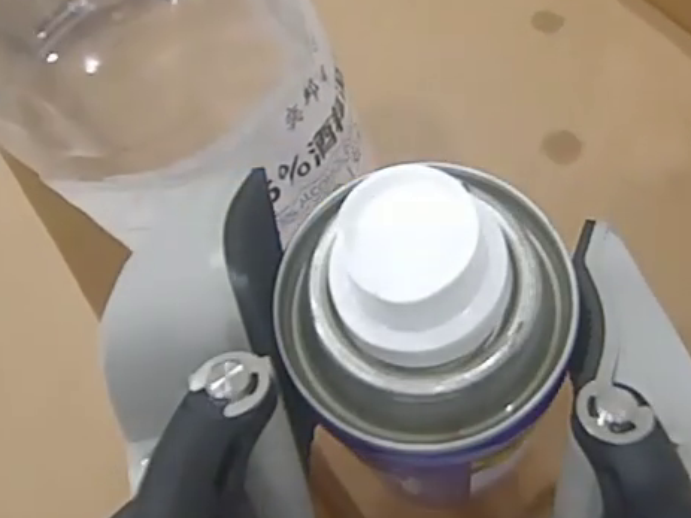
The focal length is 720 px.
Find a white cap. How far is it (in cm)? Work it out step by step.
Location: (417, 264)
Opposite edges: (420, 164), (420, 367)
Size in pixels = 367 - 164 = 203 px
Real size: about 2.8 cm
Distance = focal length * real size / size in pixels = 720 * 2.8 / 203 = 9.9 cm
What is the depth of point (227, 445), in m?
0.09
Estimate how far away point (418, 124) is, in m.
0.26
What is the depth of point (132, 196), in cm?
12.7
